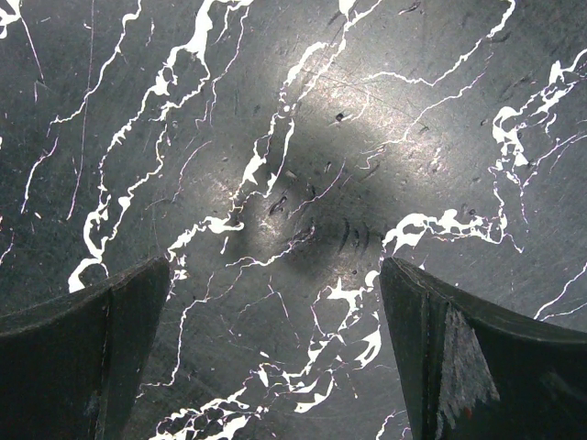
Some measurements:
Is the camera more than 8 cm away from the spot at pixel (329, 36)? Yes
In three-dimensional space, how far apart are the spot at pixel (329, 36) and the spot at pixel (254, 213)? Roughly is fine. That's roughly 10 cm.
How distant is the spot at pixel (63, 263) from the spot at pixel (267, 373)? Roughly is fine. Roughly 14 cm.
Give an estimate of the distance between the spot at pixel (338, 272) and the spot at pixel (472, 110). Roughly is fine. approx 11 cm
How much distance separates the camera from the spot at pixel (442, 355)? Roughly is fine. Roughly 9 cm from the viewpoint.
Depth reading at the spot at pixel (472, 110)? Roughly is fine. I'd say 18 cm.
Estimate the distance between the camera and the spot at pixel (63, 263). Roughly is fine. 22 cm or so.
